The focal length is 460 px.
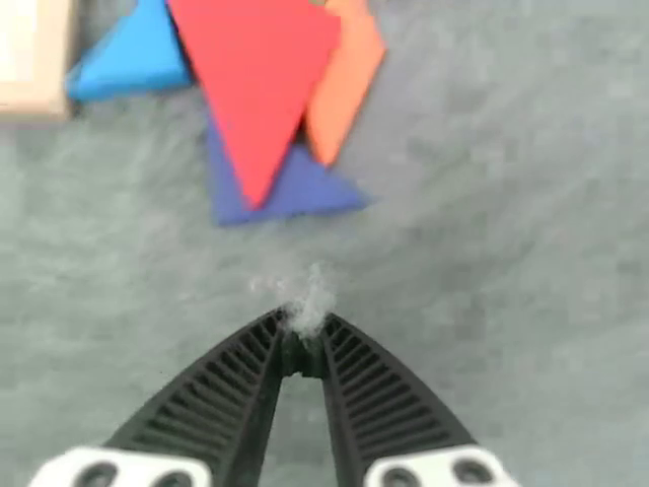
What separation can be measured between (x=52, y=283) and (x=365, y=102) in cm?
11.2

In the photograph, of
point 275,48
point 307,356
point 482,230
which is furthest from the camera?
point 482,230

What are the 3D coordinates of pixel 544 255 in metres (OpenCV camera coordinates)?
(0.075, 0.004, 0.165)

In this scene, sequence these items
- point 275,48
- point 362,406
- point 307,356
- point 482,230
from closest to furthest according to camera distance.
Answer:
point 362,406, point 307,356, point 275,48, point 482,230

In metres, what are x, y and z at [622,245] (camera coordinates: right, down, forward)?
(0.109, 0.000, 0.173)

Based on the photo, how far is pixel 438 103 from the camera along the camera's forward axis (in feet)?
0.538

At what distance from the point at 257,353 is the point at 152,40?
0.318 ft

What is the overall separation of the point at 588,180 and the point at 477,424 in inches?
3.92

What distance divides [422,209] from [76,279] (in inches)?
4.29

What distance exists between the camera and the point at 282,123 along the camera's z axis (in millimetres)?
137

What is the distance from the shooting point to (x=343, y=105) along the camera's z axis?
149mm

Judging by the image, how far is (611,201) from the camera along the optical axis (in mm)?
175

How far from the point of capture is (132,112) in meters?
0.141

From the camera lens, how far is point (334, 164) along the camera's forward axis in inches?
5.99

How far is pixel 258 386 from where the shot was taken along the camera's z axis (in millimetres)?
95

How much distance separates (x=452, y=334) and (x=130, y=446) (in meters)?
0.107

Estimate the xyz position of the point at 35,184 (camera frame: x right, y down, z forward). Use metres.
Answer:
(-0.086, -0.017, 0.131)

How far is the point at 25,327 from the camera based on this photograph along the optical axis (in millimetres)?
125

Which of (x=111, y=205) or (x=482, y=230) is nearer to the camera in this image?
(x=111, y=205)

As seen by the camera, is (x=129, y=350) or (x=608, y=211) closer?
(x=129, y=350)

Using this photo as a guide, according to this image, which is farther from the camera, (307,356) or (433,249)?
(433,249)

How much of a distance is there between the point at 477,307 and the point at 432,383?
1.17 inches

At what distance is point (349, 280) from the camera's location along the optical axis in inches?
5.82
